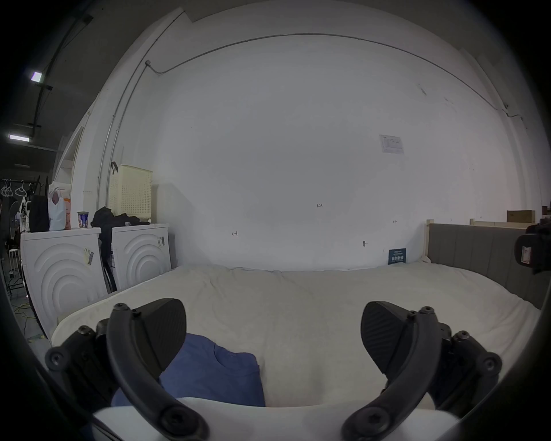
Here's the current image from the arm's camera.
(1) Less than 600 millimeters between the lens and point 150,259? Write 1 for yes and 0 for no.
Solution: 0
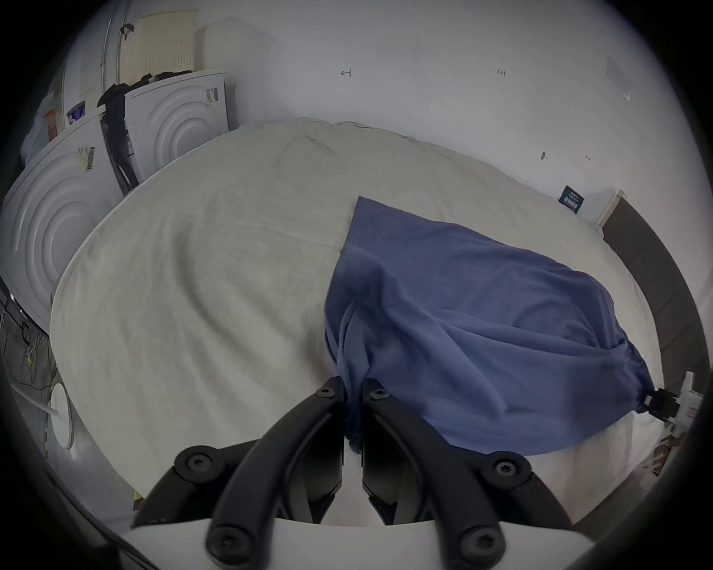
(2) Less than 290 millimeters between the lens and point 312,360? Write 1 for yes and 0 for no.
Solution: 1
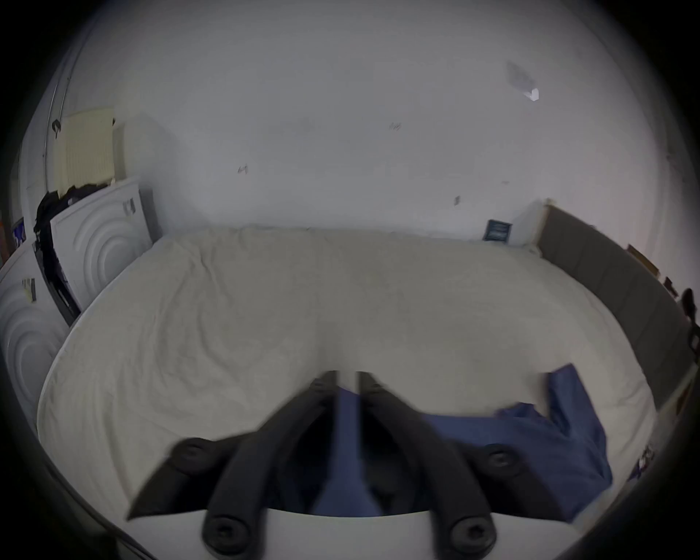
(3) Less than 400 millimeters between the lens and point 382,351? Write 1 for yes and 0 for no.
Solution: 1
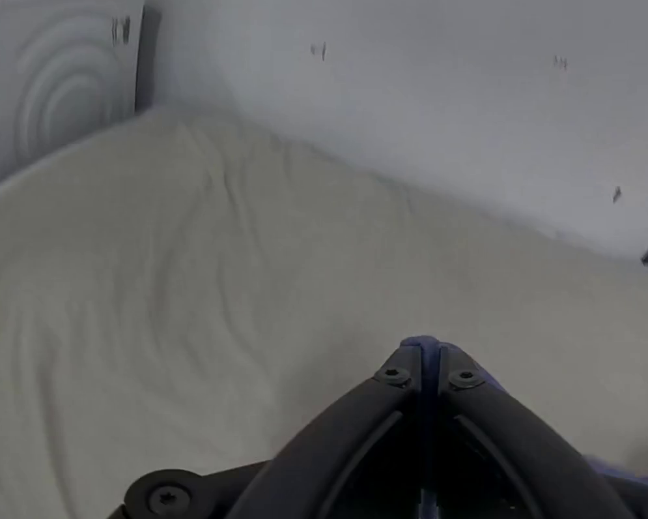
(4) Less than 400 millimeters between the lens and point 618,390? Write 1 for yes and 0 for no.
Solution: 0
